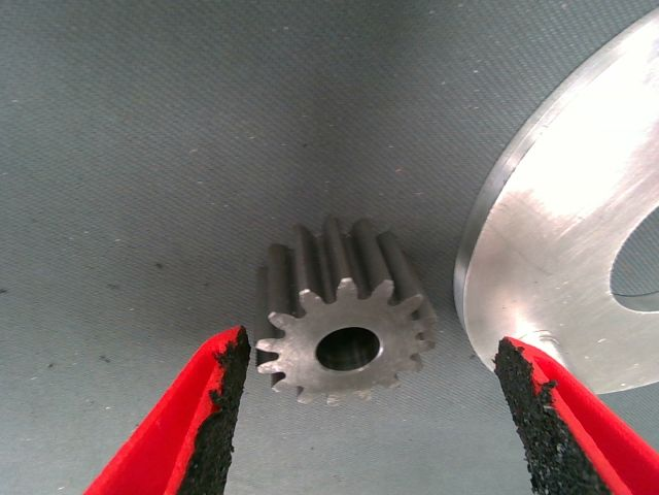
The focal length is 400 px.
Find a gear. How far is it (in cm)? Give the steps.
Position in the image: (346, 315)
Edges: (259, 309), (435, 313)
Apparent span = √((435 - 259)² + (313 - 309)²) = 176 px
Actual span ≈ 3.9 cm
Depth = focal length · actual span / apparent span = 400 · 3.9 / 176 = 8.9 cm
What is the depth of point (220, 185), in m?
0.089
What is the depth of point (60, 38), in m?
0.070
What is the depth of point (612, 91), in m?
0.086
